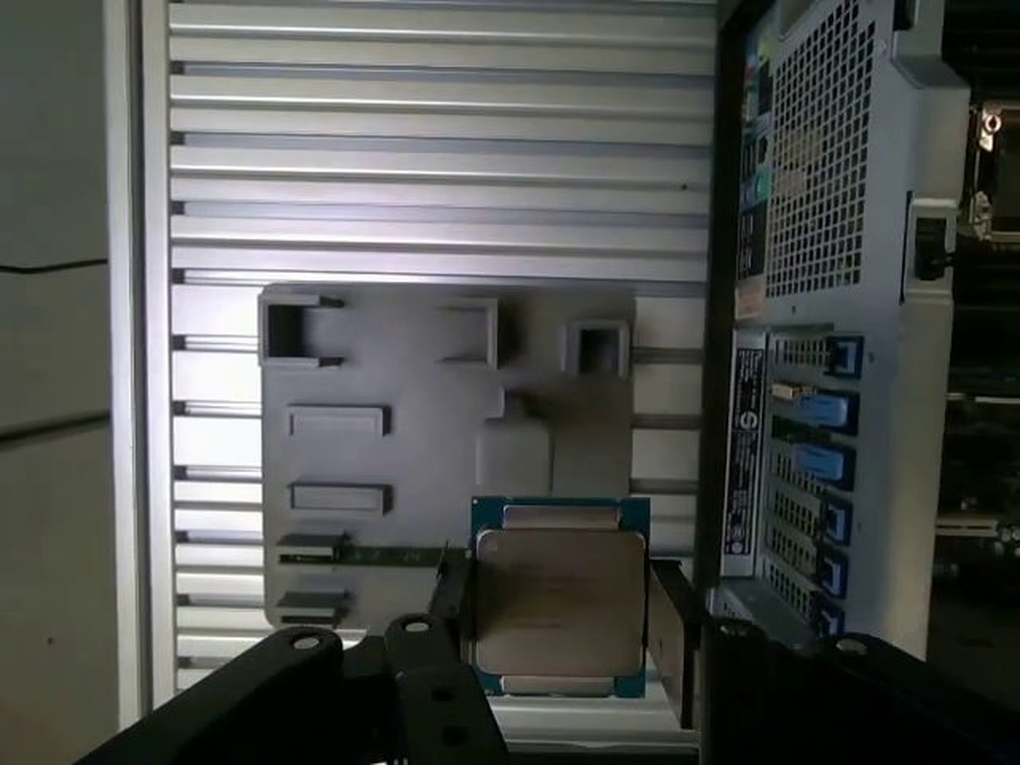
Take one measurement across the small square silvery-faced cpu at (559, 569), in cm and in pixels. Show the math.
Real size ≈ 4.9 cm
Edges: (557, 693), (561, 499)
Apparent size = √((561 - 557)² + (693 - 499)²) = 194 px
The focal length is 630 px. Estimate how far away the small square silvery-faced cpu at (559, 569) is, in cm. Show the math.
Distance from the camera = focal length × real size / apparent size = 630 × 4.9 / 194 = 15.9 cm
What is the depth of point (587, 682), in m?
0.160
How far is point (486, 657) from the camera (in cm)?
15.9
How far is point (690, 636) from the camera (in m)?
0.122
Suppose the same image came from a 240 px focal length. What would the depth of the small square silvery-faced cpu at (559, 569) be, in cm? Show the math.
Distance from the camera = focal length × real size / apparent size = 240 × 4.9 / 194 = 6.1 cm
